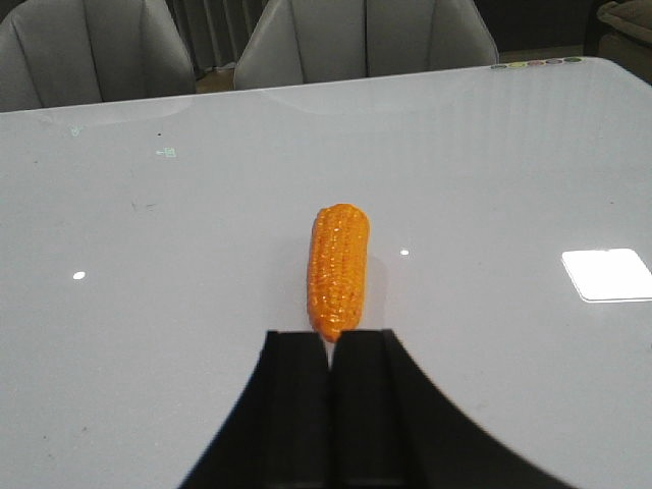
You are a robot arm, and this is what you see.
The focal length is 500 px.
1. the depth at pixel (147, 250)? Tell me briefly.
Looks like 461 mm.
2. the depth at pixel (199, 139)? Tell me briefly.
Looks like 681 mm.
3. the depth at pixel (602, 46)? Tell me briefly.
Looks like 1503 mm.
